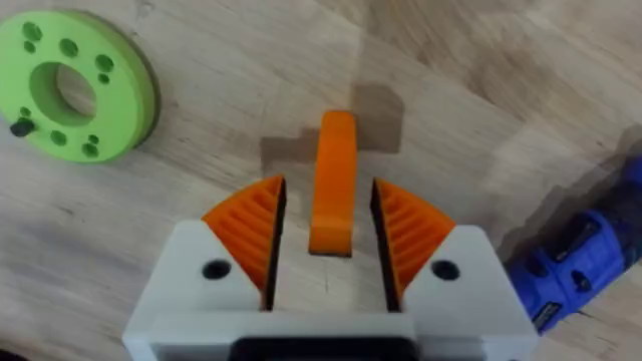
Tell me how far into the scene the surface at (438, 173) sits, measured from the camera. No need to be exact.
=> I'd say 25 centimetres.
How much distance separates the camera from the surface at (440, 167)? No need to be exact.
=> The surface at (440, 167) sits about 24 centimetres away.
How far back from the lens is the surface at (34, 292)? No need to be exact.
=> Its depth is about 31 centimetres.
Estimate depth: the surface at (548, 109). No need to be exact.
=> I'd say 22 centimetres.
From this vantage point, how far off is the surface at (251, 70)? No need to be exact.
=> Depth: 22 centimetres.
